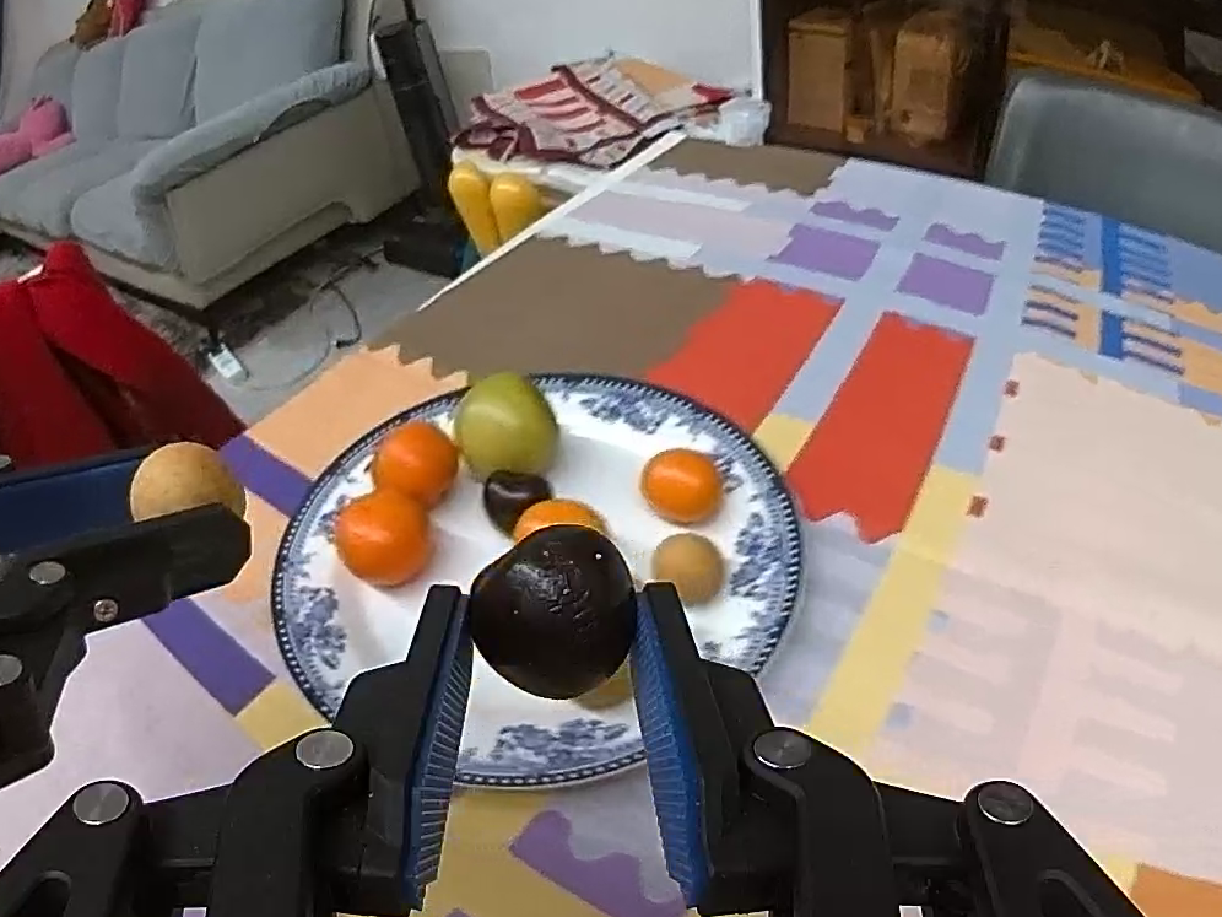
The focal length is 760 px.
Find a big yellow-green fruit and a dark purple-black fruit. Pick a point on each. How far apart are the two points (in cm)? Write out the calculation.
Big yellow-green fruit: at (508, 430), depth ≈ 32.3 cm
Dark purple-black fruit: at (555, 602), depth ≈ 11.1 cm
Gap across the image ≈ 2.6 cm
Depth gap = 32.3 - 11.1 = 21.2 cm
Total distance = √(gap across the image² + depth gap²) = √(2.6² + 21.2²) = 21.4 cm
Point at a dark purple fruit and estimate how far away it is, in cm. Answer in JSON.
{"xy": [508, 491], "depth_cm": 31.1}
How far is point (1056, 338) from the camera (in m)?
0.388
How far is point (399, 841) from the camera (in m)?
0.068
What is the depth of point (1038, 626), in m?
0.246
